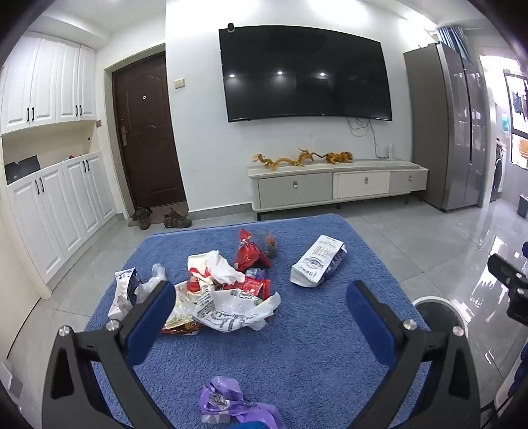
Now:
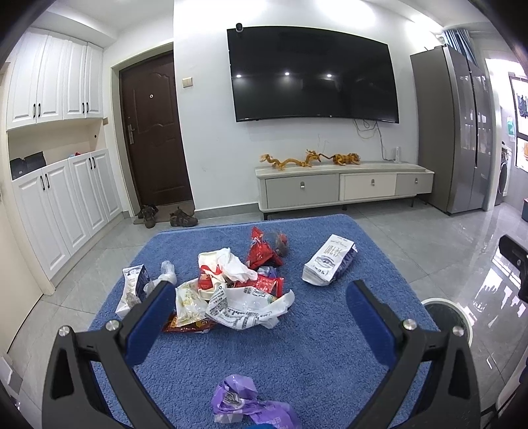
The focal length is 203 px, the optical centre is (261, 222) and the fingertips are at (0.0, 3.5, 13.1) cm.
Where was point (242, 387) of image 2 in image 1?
[226, 389]
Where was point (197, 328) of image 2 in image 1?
[186, 330]
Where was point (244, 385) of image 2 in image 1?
[229, 387]
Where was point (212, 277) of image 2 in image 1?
[200, 280]
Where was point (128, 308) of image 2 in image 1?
[121, 310]
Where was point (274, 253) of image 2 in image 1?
[262, 255]
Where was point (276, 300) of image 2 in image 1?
[262, 302]
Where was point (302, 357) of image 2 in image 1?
[289, 359]
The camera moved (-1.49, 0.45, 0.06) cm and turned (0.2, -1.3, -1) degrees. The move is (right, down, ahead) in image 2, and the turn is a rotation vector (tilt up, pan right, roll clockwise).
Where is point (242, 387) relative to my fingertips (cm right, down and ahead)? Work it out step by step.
Same point in image 1: (226, 389)
Lens distortion: too large to triangulate
Depth by eye ~ 14.5 cm
Right of the camera ~ -1.8 cm
Down from the camera ~ 15.8 cm
From the fingertips = (right, down, depth) - fingertips = (-1.8, 15.8, 14.5) - (0.0, 3.5, 13.1) = (-1.8, 12.3, 1.4) cm
Between the fingers? no
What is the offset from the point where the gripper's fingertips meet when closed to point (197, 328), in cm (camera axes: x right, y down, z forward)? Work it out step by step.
Same point in image 1: (186, 330)
Lens distortion: too large to triangulate
Depth by eye ~ 25.8 cm
Right of the camera ~ -9.4 cm
Down from the camera ~ 15.5 cm
From the fingertips = (right, down, depth) - fingertips = (-9.4, 15.5, 25.8) - (0.0, 3.5, 13.1) = (-9.4, 12.0, 12.7) cm
Between the fingers? no
